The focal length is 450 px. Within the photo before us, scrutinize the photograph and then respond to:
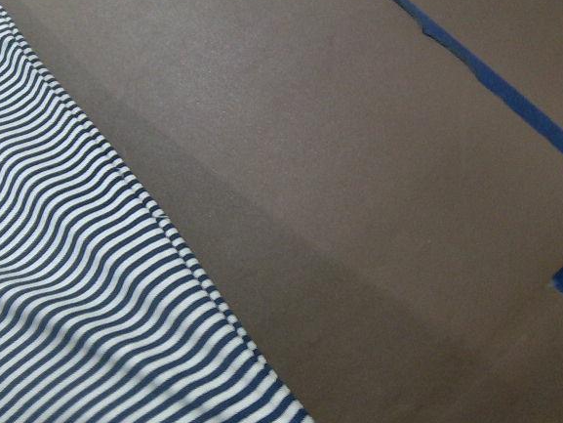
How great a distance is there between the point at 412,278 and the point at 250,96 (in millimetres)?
132

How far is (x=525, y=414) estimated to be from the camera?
0.198 metres

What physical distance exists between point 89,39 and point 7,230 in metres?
0.122

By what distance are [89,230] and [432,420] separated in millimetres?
184

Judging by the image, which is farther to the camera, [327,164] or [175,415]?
[327,164]

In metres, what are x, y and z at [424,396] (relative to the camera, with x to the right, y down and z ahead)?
(0.066, 0.085, 0.204)

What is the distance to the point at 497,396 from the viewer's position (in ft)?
0.660

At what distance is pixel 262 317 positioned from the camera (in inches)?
8.68

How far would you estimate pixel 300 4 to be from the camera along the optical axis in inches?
10.52

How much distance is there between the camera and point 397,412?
20.3cm

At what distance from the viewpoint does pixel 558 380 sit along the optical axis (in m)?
0.200

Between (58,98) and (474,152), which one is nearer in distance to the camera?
(474,152)

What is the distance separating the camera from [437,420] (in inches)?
7.90

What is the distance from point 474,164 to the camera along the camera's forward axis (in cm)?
23.1

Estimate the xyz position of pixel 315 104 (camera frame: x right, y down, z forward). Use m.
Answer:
(0.019, -0.059, 0.249)

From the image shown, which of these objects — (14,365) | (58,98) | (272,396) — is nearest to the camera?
(272,396)

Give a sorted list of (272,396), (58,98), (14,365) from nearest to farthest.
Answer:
(272,396) < (14,365) < (58,98)

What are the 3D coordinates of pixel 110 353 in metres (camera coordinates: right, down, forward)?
(-0.074, 0.061, 0.195)

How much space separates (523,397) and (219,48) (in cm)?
23.9

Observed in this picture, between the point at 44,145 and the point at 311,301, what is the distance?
16.6 centimetres

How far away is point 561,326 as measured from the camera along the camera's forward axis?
0.206m

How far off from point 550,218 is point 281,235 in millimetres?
134

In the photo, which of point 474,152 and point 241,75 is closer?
point 474,152
